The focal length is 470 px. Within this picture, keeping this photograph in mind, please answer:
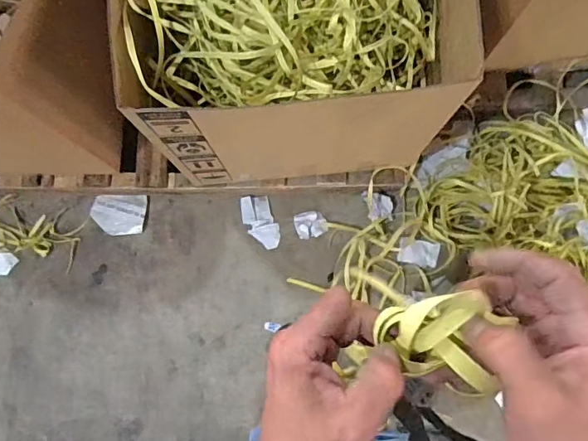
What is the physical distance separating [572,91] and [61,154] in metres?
1.43

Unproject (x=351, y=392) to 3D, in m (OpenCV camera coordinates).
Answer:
(0.029, 0.087, 0.238)

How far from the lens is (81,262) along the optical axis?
56.04 inches

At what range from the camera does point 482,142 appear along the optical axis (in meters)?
1.38

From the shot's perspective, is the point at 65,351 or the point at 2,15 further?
the point at 65,351

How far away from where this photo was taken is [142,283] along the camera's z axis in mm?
1411

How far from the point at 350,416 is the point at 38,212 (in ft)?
4.73

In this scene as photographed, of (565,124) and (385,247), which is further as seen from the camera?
(565,124)

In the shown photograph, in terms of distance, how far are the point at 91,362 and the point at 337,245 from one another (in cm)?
82.6

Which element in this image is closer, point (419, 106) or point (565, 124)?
point (419, 106)

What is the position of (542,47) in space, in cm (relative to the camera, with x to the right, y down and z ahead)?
(63.6, -44.4, 124.8)

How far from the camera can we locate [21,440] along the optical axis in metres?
1.35

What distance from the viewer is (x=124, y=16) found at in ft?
2.66

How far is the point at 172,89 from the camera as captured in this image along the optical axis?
0.96 meters

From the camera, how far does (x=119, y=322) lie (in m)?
1.40

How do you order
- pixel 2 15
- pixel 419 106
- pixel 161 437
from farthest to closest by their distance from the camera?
pixel 161 437 > pixel 419 106 > pixel 2 15

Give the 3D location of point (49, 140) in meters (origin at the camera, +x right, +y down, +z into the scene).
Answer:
(-0.684, -0.224, 1.258)

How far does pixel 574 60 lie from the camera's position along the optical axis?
4.257 feet

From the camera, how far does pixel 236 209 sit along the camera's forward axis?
1.41 meters

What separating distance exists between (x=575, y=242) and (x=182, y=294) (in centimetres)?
111.5

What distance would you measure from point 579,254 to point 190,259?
1.09 metres

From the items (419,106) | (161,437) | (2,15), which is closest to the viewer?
(2,15)

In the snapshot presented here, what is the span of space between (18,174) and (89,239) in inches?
11.03
